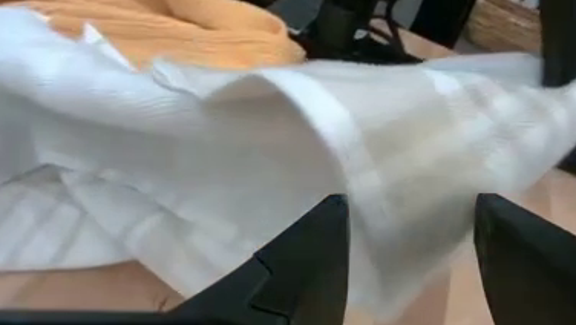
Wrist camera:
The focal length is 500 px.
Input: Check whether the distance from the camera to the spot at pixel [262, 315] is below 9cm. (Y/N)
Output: Y
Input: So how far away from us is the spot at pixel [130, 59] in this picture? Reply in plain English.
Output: The depth is 40.7cm.
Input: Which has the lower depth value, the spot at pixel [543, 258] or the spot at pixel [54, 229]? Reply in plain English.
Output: It looks like the spot at pixel [543, 258] is nearer.
